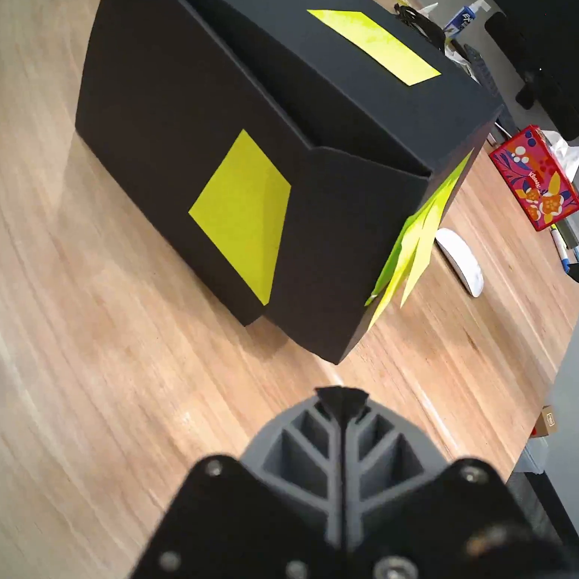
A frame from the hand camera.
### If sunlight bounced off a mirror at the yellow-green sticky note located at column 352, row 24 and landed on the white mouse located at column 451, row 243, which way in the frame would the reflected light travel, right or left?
right

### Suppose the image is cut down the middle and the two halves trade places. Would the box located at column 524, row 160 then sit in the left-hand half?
yes

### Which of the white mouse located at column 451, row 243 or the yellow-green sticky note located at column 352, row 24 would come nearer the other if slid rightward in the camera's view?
the yellow-green sticky note

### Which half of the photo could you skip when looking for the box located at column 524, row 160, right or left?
left

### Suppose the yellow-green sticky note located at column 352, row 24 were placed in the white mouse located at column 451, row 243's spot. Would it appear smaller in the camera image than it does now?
yes

